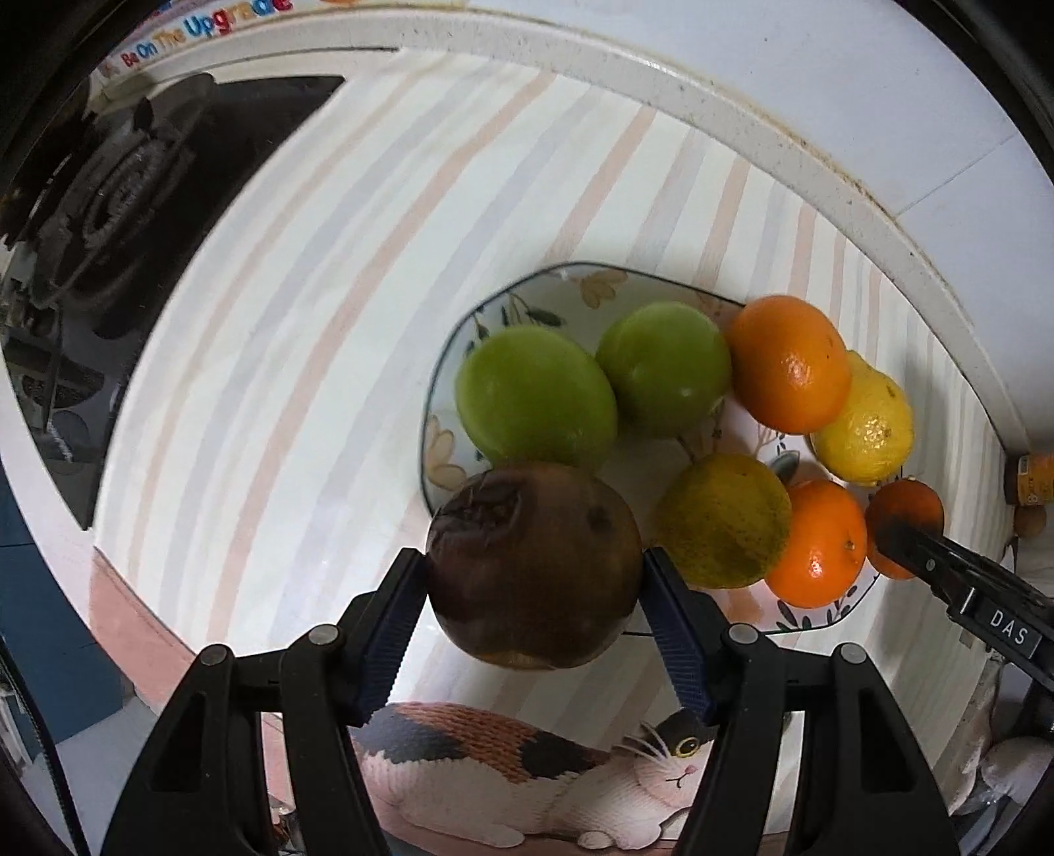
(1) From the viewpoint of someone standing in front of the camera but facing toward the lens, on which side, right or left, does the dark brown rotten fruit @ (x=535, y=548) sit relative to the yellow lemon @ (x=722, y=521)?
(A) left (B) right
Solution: B
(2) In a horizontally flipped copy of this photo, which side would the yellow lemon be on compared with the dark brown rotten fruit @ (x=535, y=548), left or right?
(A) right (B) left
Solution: B
